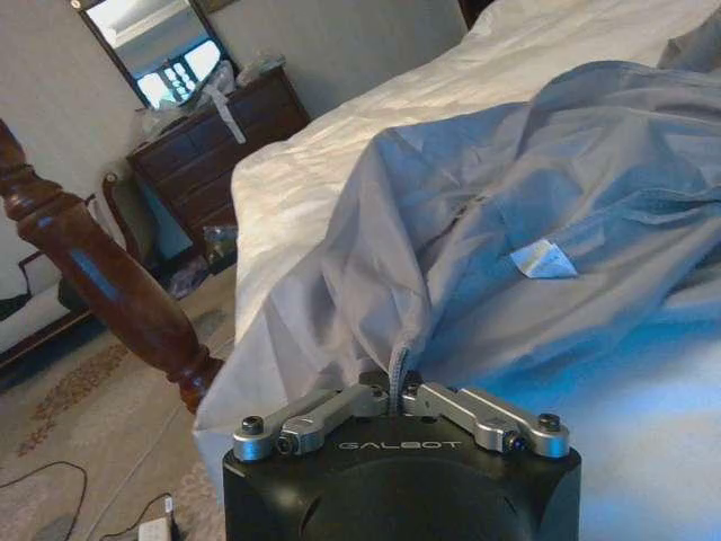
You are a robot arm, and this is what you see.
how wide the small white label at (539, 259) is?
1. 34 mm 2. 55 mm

1.

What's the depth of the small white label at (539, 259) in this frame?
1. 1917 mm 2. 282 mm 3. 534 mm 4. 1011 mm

2.

